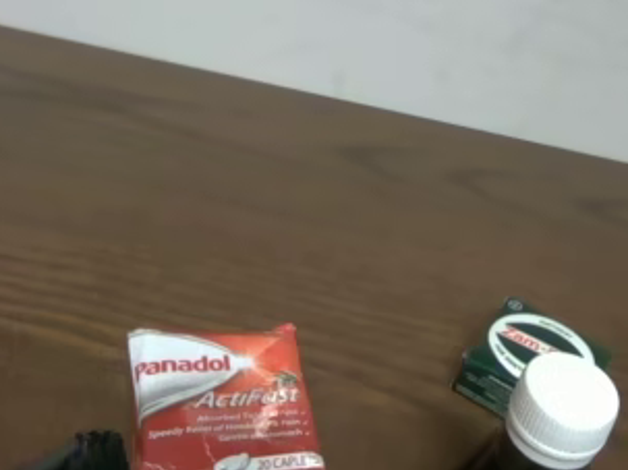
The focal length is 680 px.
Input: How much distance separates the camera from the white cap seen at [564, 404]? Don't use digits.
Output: eighteen centimetres
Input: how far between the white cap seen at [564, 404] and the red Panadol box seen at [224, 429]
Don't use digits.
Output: thirteen centimetres
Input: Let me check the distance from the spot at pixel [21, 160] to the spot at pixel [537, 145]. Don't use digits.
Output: forty-one centimetres
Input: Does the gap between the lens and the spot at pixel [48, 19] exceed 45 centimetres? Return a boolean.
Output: true
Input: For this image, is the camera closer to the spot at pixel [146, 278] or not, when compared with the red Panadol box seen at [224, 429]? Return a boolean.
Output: false
